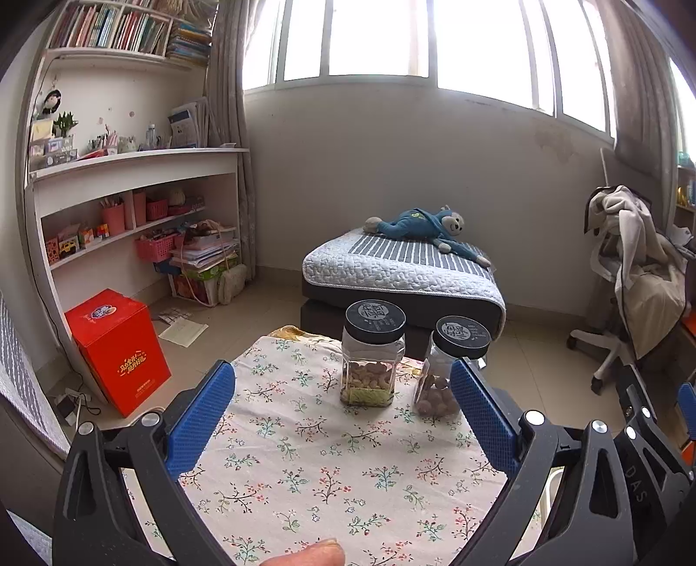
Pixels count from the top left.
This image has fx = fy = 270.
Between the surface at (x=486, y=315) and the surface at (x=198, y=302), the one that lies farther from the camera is the surface at (x=198, y=302).
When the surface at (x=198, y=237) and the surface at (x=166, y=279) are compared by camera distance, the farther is the surface at (x=166, y=279).
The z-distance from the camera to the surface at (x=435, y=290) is 625mm.
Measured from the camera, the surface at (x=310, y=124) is 1080mm away.
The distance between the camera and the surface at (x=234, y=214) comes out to 1240mm.
